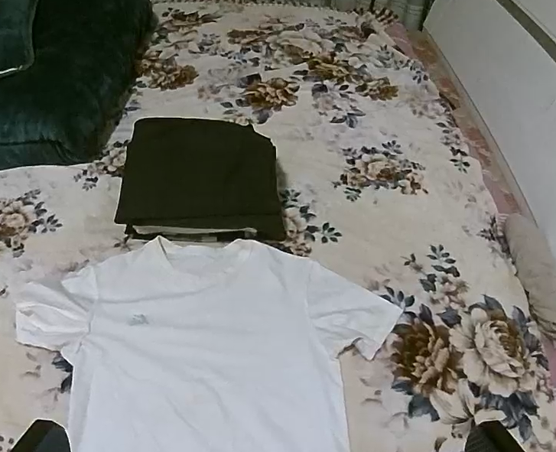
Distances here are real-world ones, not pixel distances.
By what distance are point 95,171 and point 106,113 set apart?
6.85 inches

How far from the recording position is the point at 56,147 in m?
1.087

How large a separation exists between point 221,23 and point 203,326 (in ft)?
4.028

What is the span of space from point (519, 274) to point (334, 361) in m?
0.523

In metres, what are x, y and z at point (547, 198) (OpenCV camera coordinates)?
(0.729, -0.096, 1.122)

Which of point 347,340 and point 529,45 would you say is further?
point 529,45

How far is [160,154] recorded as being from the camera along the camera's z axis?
3.247 feet

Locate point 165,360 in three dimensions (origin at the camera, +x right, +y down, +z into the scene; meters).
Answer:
(-0.205, 0.241, 0.807)

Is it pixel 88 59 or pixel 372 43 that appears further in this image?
pixel 372 43

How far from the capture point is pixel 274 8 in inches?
69.16

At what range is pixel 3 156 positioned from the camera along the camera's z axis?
43.07 inches

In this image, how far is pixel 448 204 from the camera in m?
1.136

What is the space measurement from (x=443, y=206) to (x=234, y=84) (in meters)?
0.703

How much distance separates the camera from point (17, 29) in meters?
1.157

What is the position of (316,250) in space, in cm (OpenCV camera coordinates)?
(8.3, 5.3, 101.4)

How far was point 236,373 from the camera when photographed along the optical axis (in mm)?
806

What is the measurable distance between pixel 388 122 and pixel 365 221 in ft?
1.295

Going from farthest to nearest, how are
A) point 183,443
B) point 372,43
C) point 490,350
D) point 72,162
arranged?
1. point 372,43
2. point 72,162
3. point 490,350
4. point 183,443

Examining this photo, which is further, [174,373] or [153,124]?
[153,124]

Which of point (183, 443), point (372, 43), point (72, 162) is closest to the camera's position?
point (183, 443)

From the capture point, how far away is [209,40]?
154.0 centimetres

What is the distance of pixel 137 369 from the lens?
0.789 m

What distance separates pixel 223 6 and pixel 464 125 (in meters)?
1.036
